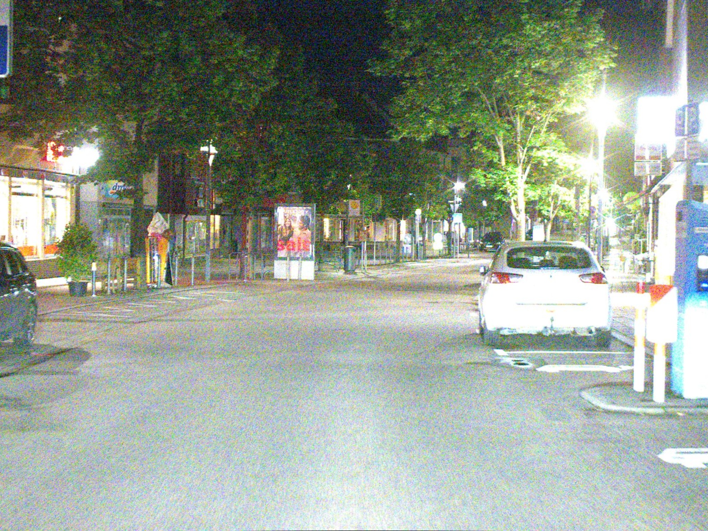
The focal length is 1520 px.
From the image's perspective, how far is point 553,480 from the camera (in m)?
9.51

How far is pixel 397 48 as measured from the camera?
36.6 meters

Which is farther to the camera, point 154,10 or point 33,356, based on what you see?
point 154,10

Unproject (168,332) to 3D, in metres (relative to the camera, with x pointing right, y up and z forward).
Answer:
(-2.95, -1.07, 24.15)

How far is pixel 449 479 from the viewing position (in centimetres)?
958

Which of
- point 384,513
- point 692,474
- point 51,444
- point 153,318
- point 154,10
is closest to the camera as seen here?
point 384,513

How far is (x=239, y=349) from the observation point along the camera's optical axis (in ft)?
66.6

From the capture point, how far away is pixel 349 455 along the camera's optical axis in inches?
423

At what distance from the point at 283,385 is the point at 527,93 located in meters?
21.5

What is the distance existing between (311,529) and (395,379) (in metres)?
8.22

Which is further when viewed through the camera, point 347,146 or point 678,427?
point 347,146

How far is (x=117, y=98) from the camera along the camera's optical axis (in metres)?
37.0

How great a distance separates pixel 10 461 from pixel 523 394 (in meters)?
5.78

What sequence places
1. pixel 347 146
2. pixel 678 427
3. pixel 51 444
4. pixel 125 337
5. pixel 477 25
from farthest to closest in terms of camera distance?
1. pixel 347 146
2. pixel 477 25
3. pixel 125 337
4. pixel 678 427
5. pixel 51 444

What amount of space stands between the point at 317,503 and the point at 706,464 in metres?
2.94

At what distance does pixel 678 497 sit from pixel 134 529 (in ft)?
10.4

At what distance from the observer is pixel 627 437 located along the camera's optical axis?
11621mm

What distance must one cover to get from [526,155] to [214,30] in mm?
8550

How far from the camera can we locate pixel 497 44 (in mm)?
37871

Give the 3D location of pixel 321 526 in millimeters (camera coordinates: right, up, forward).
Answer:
(-176, -1376, 8040)

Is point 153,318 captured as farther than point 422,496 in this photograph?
Yes

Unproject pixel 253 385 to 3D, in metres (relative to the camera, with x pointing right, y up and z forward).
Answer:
(-1.04, -1.23, 15.69)

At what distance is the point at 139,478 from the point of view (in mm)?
9629
